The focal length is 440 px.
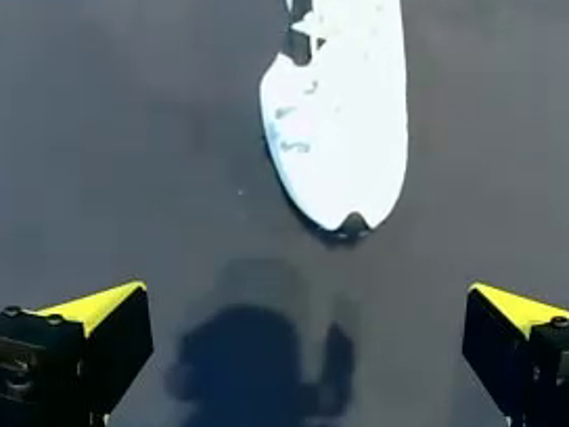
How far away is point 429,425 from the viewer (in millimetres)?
318

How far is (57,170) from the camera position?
1.116 feet

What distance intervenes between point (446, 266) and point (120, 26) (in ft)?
1.175

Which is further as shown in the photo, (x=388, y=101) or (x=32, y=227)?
(x=32, y=227)

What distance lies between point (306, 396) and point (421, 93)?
27.1 centimetres

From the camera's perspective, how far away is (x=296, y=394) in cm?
32.1

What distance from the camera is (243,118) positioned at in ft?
1.160

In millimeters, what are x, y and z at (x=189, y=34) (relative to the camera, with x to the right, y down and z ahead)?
(-87, -157, 364)

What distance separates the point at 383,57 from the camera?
28.3cm

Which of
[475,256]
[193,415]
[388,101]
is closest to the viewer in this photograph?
[388,101]

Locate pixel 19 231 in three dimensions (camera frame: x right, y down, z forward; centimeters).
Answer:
(-22.6, 2.5, 33.1)

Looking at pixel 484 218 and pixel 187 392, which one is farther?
pixel 484 218

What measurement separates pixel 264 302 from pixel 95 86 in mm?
233

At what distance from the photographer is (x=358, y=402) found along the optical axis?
1.051 ft

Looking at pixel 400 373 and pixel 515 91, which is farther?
pixel 515 91

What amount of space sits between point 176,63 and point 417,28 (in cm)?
22.5

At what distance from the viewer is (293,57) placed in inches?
11.80

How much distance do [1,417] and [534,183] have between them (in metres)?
0.405

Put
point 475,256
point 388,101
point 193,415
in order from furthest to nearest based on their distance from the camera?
point 475,256
point 193,415
point 388,101

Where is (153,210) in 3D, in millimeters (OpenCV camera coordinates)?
(-103, 0, 339)

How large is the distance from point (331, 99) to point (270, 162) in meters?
0.085

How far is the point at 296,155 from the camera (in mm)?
300

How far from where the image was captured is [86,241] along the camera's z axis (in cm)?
33.2
